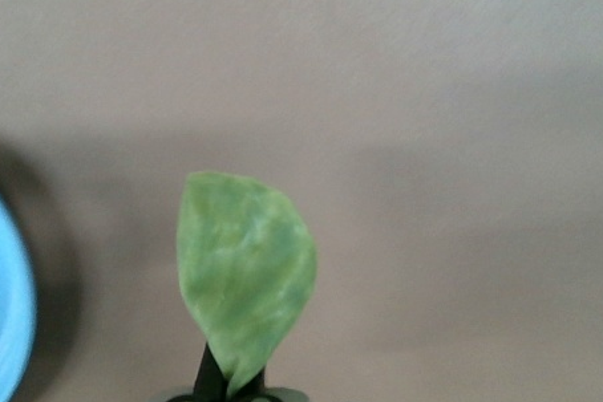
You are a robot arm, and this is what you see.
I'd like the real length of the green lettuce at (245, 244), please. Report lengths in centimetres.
5.5

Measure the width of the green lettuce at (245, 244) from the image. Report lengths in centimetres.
3.7

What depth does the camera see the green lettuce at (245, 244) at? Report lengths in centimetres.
14.1

